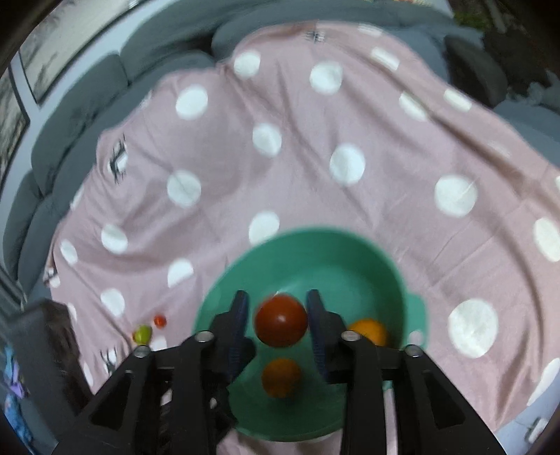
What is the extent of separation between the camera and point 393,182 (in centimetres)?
29.9

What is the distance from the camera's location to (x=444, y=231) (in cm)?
22.5

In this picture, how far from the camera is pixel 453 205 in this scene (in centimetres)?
22.7

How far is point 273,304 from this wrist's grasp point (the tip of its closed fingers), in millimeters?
20

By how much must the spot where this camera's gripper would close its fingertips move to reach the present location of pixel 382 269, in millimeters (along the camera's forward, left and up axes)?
(42, -89, 11)

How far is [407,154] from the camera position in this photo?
28.2 centimetres

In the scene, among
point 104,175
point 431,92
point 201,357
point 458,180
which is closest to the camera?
point 201,357

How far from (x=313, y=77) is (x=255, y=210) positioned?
29.9cm

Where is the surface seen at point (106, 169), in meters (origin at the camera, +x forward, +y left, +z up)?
(0.342, 0.378, 0.155)

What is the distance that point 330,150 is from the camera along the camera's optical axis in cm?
35.8

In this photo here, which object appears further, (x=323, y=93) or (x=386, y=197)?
(x=323, y=93)

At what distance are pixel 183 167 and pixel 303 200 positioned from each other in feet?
0.78

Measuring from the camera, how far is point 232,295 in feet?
0.82

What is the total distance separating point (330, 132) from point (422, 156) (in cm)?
16.9

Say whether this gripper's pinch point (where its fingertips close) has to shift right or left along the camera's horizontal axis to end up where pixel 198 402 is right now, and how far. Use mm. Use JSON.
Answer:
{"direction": "left", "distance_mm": 24}

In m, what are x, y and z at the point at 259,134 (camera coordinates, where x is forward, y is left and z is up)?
(0.402, 0.039, 0.215)

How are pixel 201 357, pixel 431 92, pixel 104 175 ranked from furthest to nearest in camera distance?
1. pixel 104 175
2. pixel 431 92
3. pixel 201 357

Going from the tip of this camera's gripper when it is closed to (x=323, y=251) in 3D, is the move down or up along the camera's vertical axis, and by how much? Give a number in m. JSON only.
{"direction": "up", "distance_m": 0.024}

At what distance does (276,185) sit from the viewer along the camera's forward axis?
419 mm

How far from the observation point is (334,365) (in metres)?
0.07

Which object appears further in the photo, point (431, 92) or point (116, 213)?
point (116, 213)

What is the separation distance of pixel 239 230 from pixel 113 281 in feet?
1.11

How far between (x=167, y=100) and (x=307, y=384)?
52.0cm

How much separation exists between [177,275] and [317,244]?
0.33m

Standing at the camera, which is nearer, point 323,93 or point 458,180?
point 458,180

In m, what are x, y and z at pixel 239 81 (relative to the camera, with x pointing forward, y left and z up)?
(0.370, 0.085, 0.342)

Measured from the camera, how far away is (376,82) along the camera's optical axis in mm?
293
